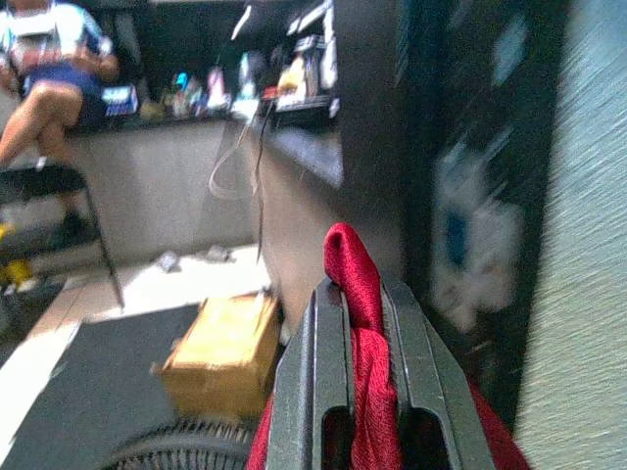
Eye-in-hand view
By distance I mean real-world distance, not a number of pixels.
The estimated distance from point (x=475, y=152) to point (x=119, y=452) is 436 millimeters.
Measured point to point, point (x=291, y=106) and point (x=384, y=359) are 966 millimeters apart.
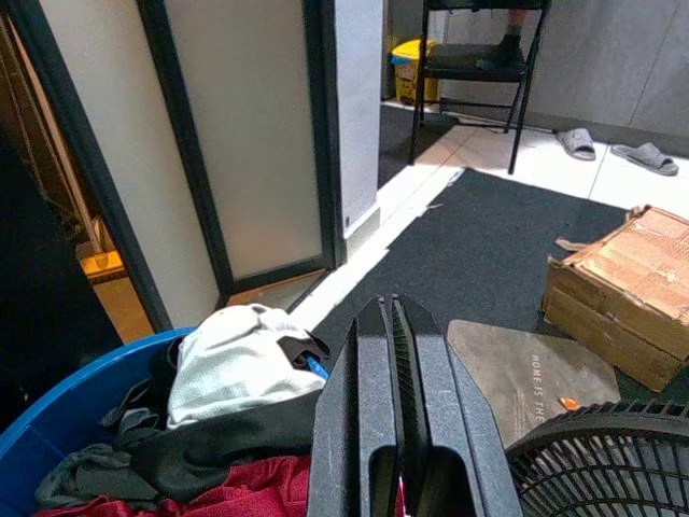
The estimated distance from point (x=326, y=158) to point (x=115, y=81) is 502 millimeters.
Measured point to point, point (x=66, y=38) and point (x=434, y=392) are 706 millimeters apart.
